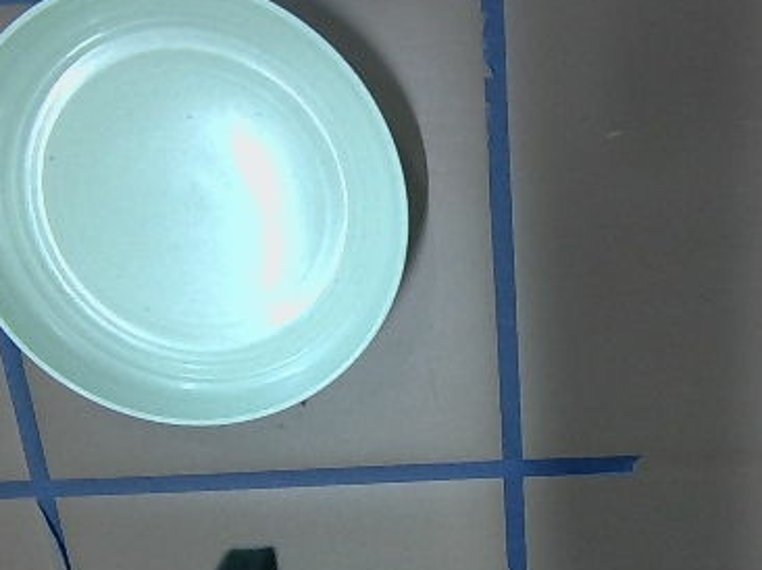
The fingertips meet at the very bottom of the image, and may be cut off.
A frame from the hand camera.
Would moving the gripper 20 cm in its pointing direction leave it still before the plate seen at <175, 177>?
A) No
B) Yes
B)

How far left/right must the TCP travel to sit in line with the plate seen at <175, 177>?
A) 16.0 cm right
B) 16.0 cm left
B)

